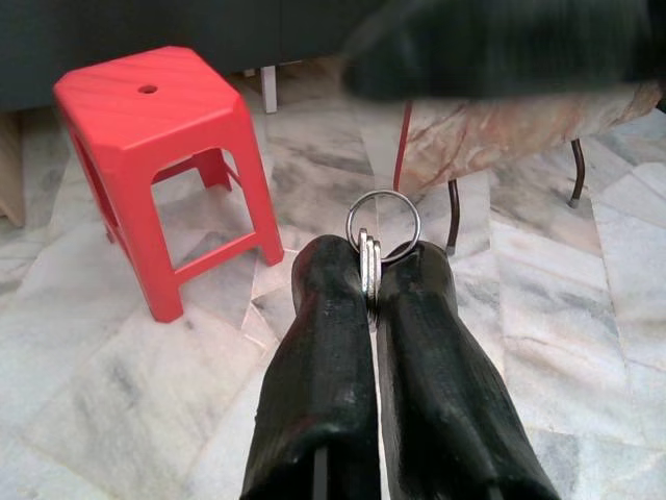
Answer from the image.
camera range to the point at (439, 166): 901 mm
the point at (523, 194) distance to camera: 1313 mm
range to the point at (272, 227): 996 mm
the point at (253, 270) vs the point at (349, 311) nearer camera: the point at (349, 311)
